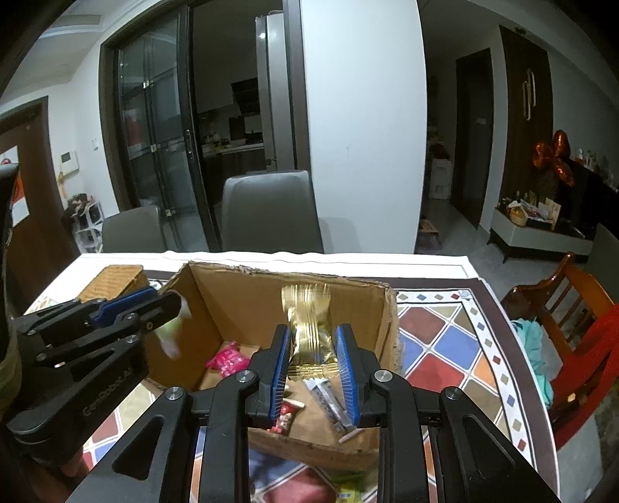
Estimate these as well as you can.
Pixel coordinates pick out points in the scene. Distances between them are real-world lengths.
What is the distance between the spot at pixel (141, 363) and the spot at pixel (216, 124), measured point to point?
I get 4.0 m.
Report the depth value at the spot at pixel (360, 252).
1.4 m from the camera.
Compute the depth of the spot at pixel (480, 233) in camera coordinates.
Looks like 2.1 m.
